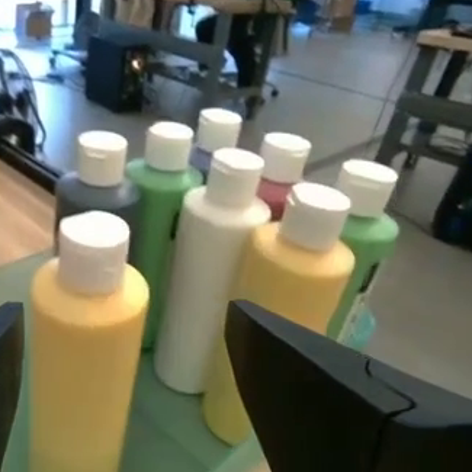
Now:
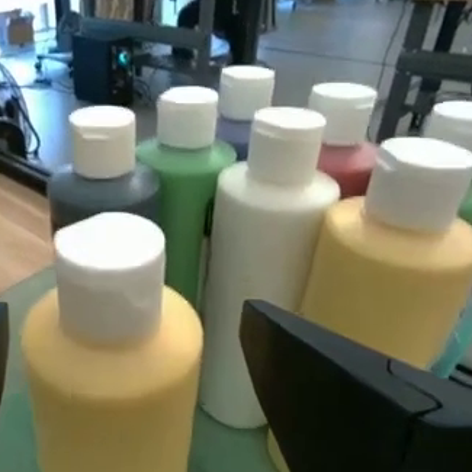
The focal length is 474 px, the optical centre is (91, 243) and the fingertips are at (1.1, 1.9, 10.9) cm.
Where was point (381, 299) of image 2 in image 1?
[279, 294]
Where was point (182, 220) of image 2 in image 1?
[154, 224]
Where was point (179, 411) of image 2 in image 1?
[127, 343]
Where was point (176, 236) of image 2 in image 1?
[148, 235]
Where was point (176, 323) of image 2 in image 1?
[132, 287]
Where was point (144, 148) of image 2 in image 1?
[133, 166]
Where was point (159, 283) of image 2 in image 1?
[123, 259]
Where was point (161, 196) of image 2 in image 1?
[141, 205]
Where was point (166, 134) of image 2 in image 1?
[151, 157]
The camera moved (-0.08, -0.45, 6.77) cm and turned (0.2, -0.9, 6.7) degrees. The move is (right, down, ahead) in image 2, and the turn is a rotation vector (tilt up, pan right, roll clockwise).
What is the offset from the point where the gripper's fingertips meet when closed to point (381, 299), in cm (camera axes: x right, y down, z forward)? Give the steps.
Match in image 1: (279, 294)
Lens distortion: small
Corrected for the turn = (279, 294) rotated by (-0.2, 0.9, -6.7) degrees = (293, 273)
Parallax in x = 293 − 381 = -88 px
Pixels from centre = 293 − 91 = 202 px
Depth = (focal length × move right − pixels from centre × move ahead) / parallax = (474 × (-0.08) − 202 × 6.77) / (-88) = (-37.92 − 1367.54) / (-88) = -1405.46 / (-88) = 16.0 cm
Right of the camera = (x − centre x) × depth / focal length = (381 − 91) × 16.0 / 474 = 9.8 cm
Down from the camera = (y − centre y) × depth / focal length = (299 − 243) × 16.0 / 474 = 1.9 cm
From the fingertips = (right, down, depth) − fingertips = (9.8, 1.9, 16.0) − (1.1, 1.9, 10.9) = (8.7, 0.0, 5.1) cm
Would the fingertips close on that exact spot? no
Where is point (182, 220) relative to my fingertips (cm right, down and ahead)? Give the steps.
Match in image 1: (154, 224)
Lens distortion: small
Corrected for the turn = (154, 224) rotated by (-0.2, 0.9, -6.7) degrees = (159, 218)
Parallax in x = 159 − 182 = -23 px
Pixels from centre = 159 − 91 = 68 px
Depth = (focal length × move right − pixels from centre × move ahead) / parallax = (474 × (-0.08) − 68 × 6.77) / (-23) = (-37.92 − 460.36) / (-23) = -498.28 / (-23) = 21.7 cm
Right of the camera = (x − centre x) × depth / focal length = (182 − 91) × 21.7 / 474 = 4.2 cm
Down from the camera = (y − centre y) × depth / focal length = (220 − 243) × 21.7 / 474 = -1.1 cm
From the fingertips = (right, down, depth) − fingertips = (4.2, -1.1, 21.7) − (1.1, 1.9, 10.9) = (3.1, -3.0, 10.8) cm
Would the fingertips close on that exact spot? no
